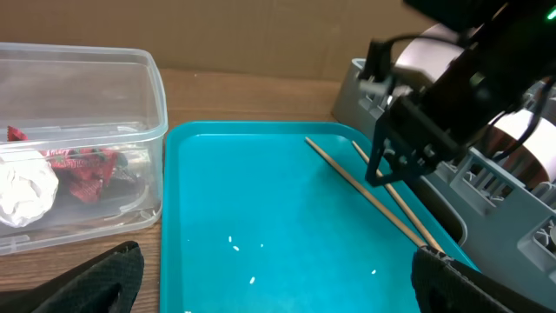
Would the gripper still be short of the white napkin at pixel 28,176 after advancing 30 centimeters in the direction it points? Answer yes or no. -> no
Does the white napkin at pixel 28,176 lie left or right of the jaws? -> left
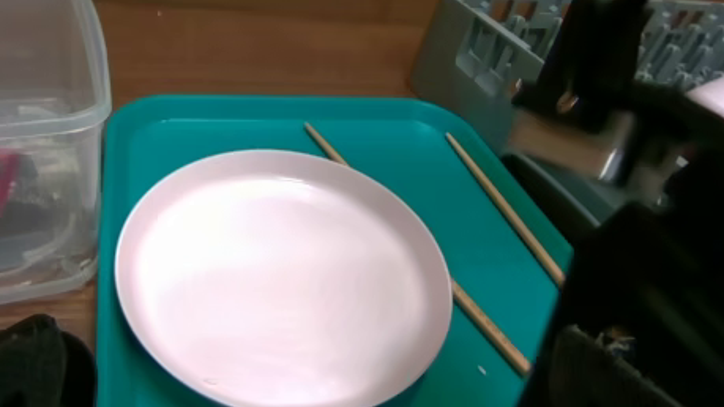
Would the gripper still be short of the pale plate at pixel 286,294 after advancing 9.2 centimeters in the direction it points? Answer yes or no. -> yes
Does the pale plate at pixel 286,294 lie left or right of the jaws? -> left
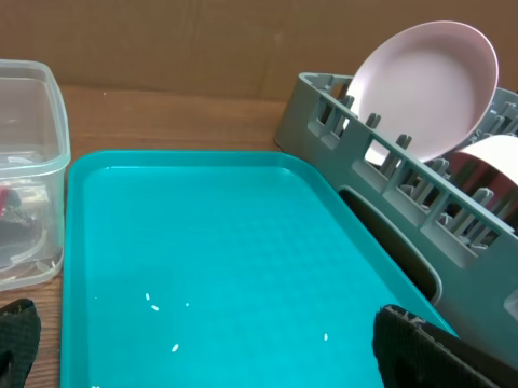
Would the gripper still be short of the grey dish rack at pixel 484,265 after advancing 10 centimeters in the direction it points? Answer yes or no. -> yes
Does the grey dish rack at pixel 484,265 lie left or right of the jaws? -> right
